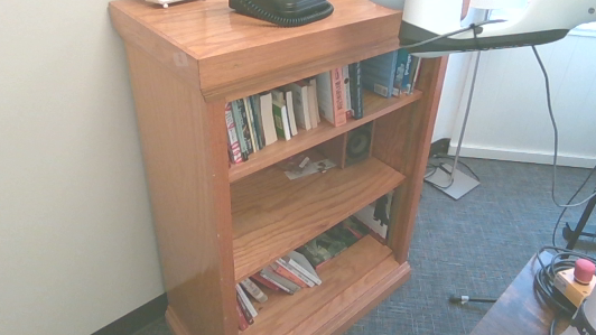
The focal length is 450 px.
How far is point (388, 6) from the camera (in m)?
0.83
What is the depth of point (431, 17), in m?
0.74
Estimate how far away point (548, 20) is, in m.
0.64
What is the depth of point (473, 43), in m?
0.71
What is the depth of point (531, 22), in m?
0.66
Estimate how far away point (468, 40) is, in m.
0.71
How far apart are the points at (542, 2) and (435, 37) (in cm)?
16.2
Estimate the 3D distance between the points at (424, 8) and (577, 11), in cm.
21.9
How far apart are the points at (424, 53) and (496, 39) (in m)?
0.12
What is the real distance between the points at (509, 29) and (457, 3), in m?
0.10
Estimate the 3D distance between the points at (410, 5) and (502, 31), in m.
0.15
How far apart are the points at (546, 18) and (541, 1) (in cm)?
2.5
